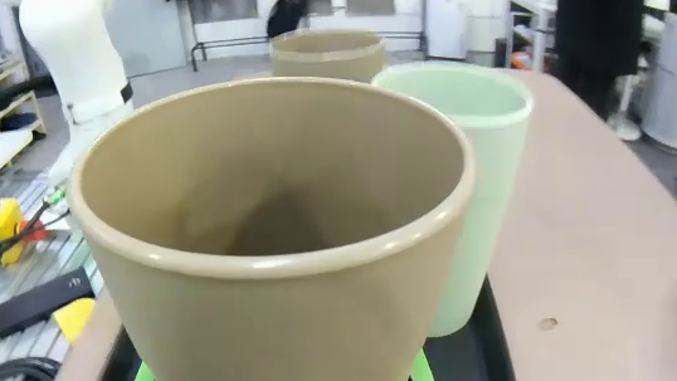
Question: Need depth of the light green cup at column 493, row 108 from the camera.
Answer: Around 9.2 inches.

